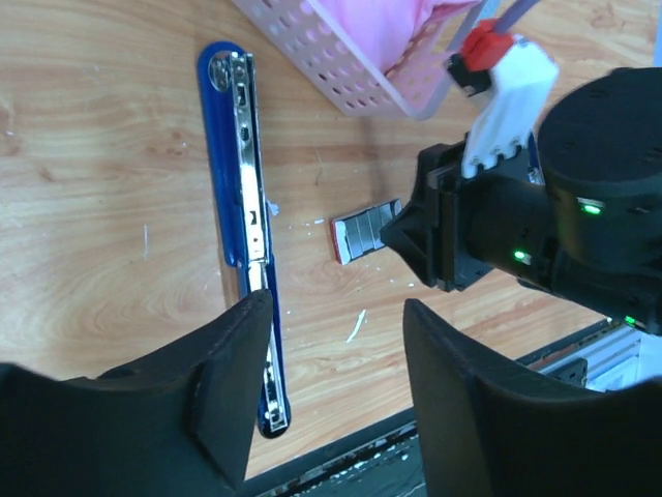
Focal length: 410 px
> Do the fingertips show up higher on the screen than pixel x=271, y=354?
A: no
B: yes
B: yes
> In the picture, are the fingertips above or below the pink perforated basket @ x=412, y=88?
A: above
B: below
B: below
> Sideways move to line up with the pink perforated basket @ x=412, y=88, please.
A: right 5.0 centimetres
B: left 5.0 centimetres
A: right 5.0 centimetres
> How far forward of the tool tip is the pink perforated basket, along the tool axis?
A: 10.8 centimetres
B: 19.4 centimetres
B: 19.4 centimetres
